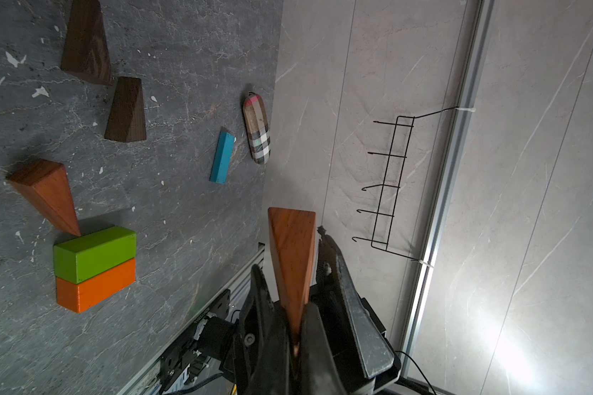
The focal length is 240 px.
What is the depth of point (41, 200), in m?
0.187
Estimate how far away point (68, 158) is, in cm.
22.1
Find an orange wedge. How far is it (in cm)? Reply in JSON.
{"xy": [292, 248], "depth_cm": 9.7}
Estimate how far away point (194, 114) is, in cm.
36.9
